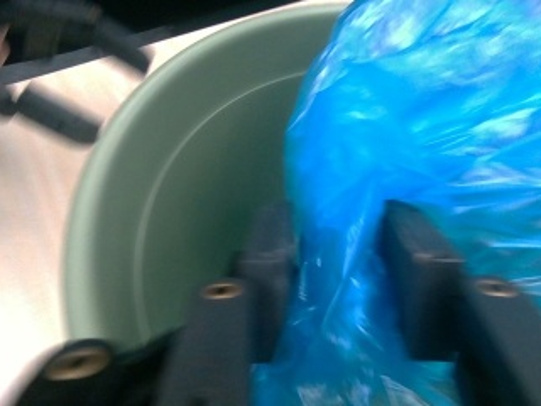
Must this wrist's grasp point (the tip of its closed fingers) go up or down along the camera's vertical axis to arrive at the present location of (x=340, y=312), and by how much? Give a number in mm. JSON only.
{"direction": "down", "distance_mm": 21}

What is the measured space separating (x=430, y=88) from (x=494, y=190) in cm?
4.9

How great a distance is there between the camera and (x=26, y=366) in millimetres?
281

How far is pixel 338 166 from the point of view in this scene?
11.7 cm

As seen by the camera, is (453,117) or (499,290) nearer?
(499,290)

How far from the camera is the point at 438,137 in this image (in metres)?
0.130

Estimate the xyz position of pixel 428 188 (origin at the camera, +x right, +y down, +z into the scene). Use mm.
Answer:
(52, -5, 117)

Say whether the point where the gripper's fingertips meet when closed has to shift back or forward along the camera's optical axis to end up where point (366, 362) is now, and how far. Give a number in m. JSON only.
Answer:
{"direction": "back", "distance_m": 0.019}

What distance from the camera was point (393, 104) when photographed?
135mm

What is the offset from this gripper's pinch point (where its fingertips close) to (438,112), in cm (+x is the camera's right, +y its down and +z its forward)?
(4.6, -4.1, 2.4)

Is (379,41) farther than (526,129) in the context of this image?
Yes

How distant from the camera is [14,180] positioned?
364 millimetres

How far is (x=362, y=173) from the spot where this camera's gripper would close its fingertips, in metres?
0.019

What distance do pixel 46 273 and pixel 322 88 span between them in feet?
0.951

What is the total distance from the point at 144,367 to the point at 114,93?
16.29 inches

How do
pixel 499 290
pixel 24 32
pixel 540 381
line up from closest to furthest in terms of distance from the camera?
pixel 540 381 < pixel 499 290 < pixel 24 32

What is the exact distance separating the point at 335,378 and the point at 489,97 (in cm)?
11.8

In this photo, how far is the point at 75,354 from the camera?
63 mm

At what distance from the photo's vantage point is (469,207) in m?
0.115

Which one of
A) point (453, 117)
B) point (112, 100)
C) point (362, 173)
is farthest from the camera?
point (112, 100)

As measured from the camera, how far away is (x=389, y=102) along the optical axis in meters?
0.135

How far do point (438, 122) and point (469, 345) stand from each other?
9.2cm

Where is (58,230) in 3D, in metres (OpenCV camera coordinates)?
(-0.185, 0.024, 0.338)

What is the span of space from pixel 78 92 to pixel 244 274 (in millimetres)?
420

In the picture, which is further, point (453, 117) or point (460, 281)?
point (453, 117)

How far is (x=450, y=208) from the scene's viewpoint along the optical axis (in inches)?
4.56

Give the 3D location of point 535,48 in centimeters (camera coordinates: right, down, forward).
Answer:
(11.2, -6.6, 14.6)
